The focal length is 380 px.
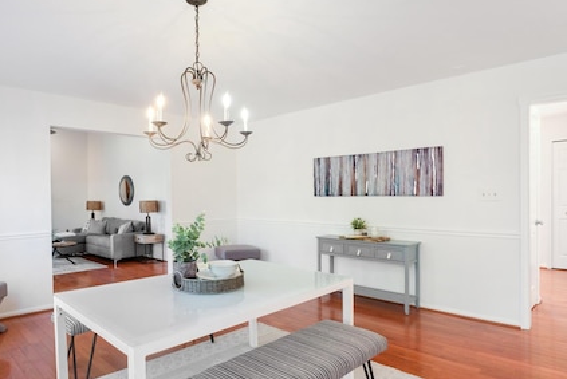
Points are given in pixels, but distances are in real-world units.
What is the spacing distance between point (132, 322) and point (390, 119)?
3695 mm

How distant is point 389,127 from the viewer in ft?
14.7

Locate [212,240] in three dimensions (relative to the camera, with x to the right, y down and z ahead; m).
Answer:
(-1.10, 0.78, 5.62)

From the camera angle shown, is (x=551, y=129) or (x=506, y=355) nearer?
(x=506, y=355)

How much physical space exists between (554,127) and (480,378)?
532cm

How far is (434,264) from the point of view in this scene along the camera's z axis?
414 cm

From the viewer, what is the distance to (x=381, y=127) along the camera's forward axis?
14.9ft

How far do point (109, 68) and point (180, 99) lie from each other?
1.24 m

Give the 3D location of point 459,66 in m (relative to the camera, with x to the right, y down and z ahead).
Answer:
(1.52, -1.07, 3.75)

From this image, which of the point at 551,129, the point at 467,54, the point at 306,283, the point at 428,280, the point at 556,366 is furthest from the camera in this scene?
the point at 551,129

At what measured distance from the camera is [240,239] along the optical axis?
236 inches

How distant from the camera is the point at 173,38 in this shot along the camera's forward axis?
2762 mm

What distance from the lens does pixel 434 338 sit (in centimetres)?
332

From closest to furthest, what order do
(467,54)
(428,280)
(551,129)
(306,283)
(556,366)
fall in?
1. (306,283)
2. (556,366)
3. (467,54)
4. (428,280)
5. (551,129)

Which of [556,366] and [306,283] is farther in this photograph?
[556,366]

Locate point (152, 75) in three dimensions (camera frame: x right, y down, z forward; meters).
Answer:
(-1.23, -1.04, 3.50)

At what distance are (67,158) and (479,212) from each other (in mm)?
8285

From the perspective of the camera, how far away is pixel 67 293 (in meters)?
1.83

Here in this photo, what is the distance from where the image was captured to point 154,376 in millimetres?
2398

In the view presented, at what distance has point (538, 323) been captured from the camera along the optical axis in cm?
379

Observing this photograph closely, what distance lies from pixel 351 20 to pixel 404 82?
1.64 m

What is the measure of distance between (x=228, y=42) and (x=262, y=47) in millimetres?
280

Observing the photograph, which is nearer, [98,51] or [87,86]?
[98,51]
